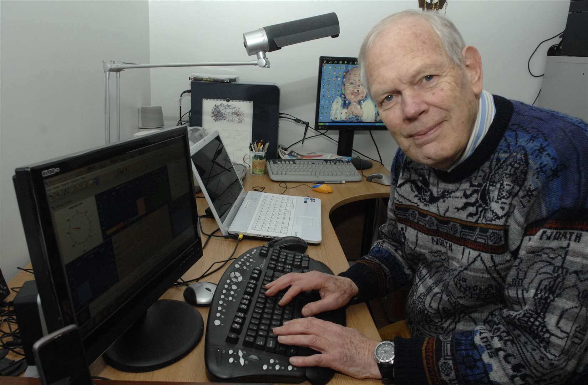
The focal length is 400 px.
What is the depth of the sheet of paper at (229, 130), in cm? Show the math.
Edge pixels: (235, 100), (235, 162)
True span ≈ 29.7 cm
Span in the image = 162 - 100 = 62 px
Distance from the camera = focal length * true span / span in the image = 400 * 29.7 / 62 = 191.6 cm
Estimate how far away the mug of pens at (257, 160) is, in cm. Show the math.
Edge pixels: (256, 141), (256, 175)
True span ≈ 15.5 cm
Span in the image = 175 - 141 = 34 px
Distance from the camera = focal length * true span / span in the image = 400 * 15.5 / 34 = 182.4 cm
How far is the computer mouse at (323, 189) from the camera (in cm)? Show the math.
Edge pixels: (312, 188), (332, 188)
True span ≈ 8.5 cm
Span in the image = 332 - 312 = 20 px
Distance from the camera = focal length * true span / span in the image = 400 * 8.5 / 20 = 170.0 cm
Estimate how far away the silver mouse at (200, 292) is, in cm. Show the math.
Edge pixels: (183, 293), (214, 293)
True span ≈ 7.0 cm
Span in the image = 214 - 183 = 31 px
Distance from the camera = focal length * true span / span in the image = 400 * 7.0 / 31 = 90.3 cm
